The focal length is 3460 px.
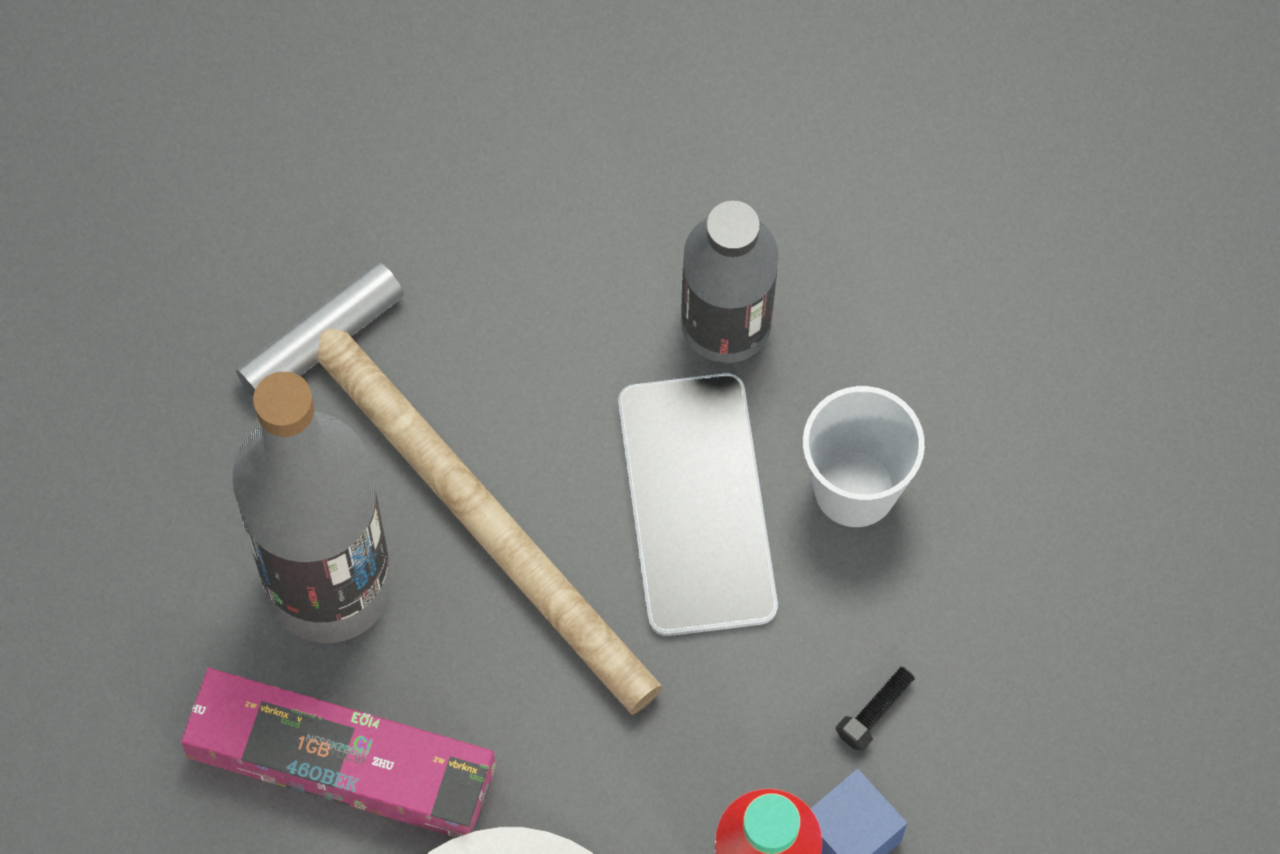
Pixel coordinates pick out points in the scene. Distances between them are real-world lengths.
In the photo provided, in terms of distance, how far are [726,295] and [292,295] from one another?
0.940ft

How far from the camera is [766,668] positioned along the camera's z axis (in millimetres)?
2047

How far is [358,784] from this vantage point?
78.10 inches

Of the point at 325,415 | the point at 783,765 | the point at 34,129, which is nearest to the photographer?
the point at 325,415

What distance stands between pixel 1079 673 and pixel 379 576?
418 mm

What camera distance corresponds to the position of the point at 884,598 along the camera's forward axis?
2.06 metres

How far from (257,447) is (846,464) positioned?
0.41m

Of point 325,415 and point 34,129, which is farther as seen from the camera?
point 34,129

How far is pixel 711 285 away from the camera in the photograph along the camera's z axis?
2020 millimetres

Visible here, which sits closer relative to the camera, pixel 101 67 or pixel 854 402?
pixel 854 402

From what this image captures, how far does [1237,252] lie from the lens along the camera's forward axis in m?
2.15

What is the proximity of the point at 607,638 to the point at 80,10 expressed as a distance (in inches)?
21.38

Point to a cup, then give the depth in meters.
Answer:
[861, 453], 2.092 meters

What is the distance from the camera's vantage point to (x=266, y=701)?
6.565 feet

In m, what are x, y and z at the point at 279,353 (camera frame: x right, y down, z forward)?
(-0.218, -0.044, 2.089)

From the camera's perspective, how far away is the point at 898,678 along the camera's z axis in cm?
203.0

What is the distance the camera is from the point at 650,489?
207.8cm

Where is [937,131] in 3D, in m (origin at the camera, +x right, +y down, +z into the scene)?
(0.187, -0.186, 2.173)
